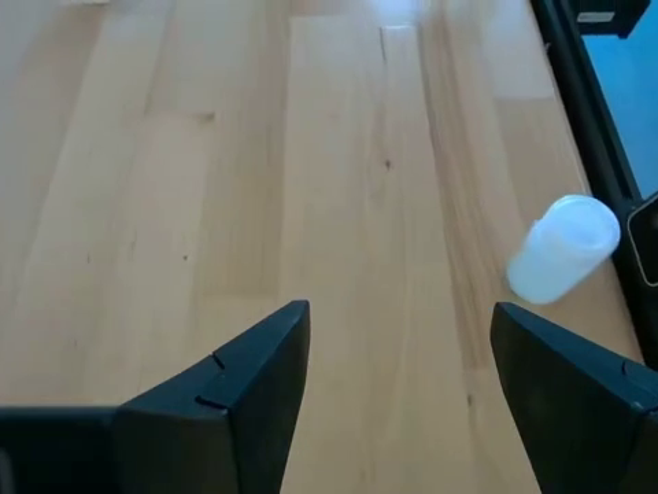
Measured from the fingertips, the white bottle at (570, 240) is 12 centimetres away.
